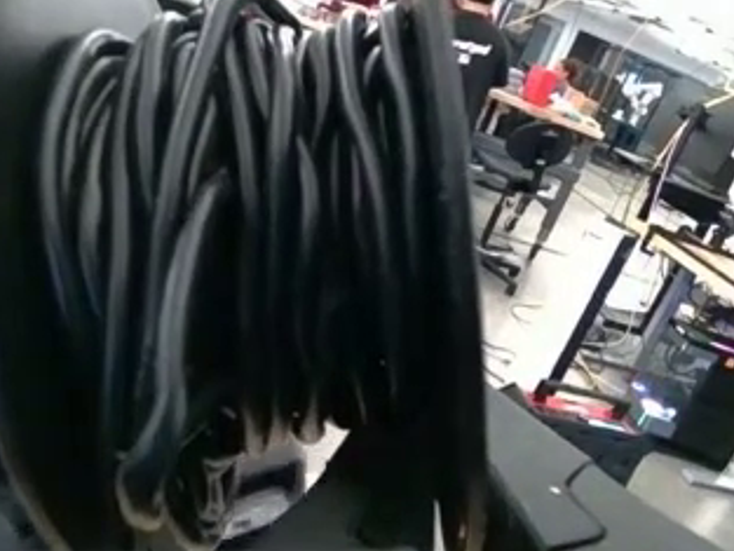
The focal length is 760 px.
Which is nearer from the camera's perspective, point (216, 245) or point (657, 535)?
point (657, 535)

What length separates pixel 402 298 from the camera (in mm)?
83

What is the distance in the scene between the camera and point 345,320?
88mm

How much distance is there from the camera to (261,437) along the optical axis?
8.9 cm

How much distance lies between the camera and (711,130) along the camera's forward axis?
12.765 feet

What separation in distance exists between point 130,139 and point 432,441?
4.9 centimetres

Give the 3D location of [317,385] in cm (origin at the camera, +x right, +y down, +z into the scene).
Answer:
(-0.6, 1.3, 8.8)

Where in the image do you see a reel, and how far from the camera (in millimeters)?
(226, 242), 87 millimeters

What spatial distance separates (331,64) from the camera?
0.296 ft

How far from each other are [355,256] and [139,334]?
0.087ft

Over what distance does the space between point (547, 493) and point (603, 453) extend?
241.8cm

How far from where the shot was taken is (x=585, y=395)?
2506mm

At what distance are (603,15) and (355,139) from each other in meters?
5.336

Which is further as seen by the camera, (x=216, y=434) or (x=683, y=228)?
(x=683, y=228)

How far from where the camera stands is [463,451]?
7.6 cm

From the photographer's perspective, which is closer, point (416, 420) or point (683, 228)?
point (416, 420)

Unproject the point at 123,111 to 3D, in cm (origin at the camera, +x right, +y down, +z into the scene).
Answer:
(-2.9, -1.9, 8.9)

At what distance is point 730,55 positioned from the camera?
4613 mm
